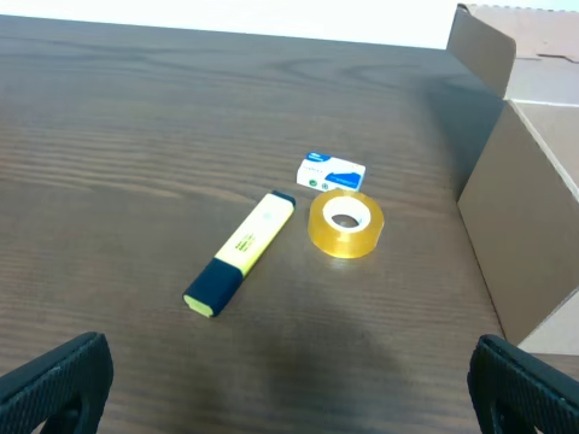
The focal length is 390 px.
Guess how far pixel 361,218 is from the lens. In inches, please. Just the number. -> 11.6
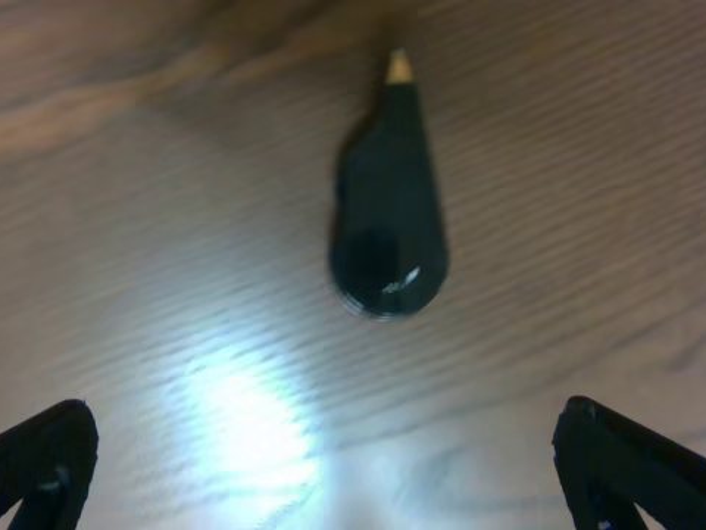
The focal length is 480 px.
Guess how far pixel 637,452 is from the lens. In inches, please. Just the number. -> 2.9
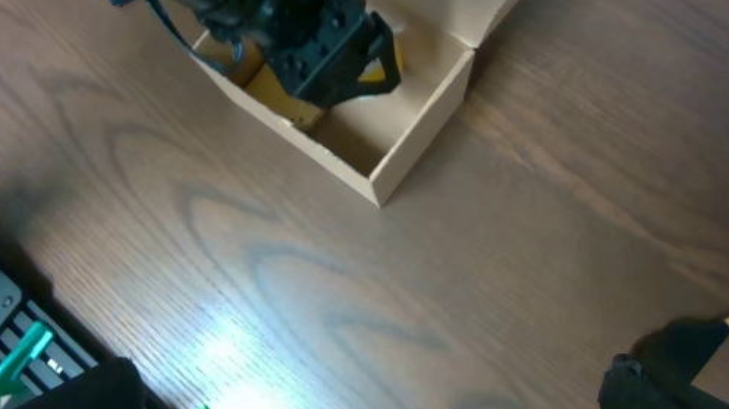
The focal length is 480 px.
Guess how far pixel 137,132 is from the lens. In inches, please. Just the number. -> 19.5
